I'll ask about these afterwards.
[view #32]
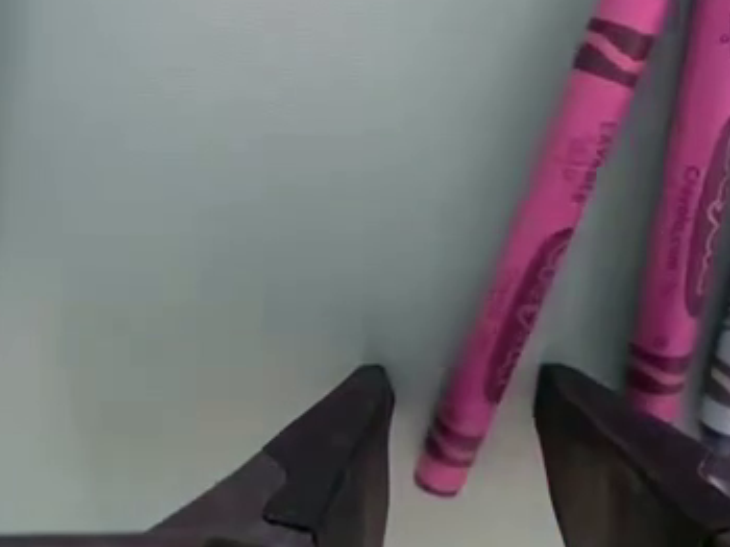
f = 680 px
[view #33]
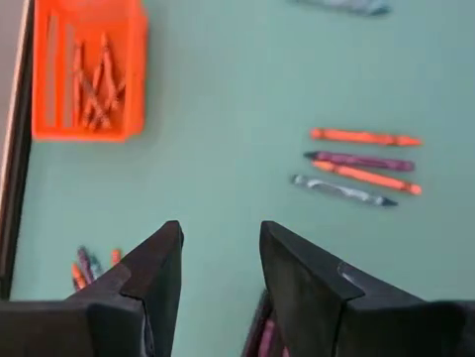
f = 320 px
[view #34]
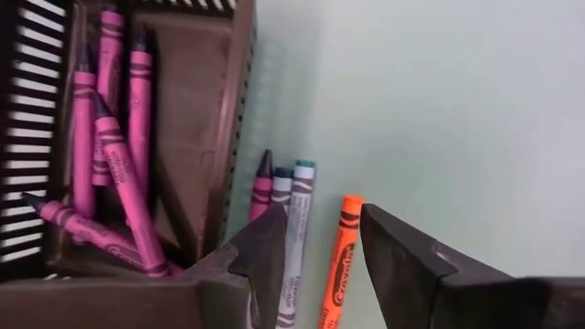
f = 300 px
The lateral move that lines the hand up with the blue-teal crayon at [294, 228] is 0.4 inches left.
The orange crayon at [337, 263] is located 1.2 inches from the end effector's fingertips.
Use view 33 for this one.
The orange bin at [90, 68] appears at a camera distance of 14.6 inches.
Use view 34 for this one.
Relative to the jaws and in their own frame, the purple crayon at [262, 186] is 1.0 inches left, 0.2 inches up and 0.8 inches forward.
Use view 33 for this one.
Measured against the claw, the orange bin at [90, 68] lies left.
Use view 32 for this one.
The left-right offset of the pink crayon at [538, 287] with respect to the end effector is 0.3 inches right.
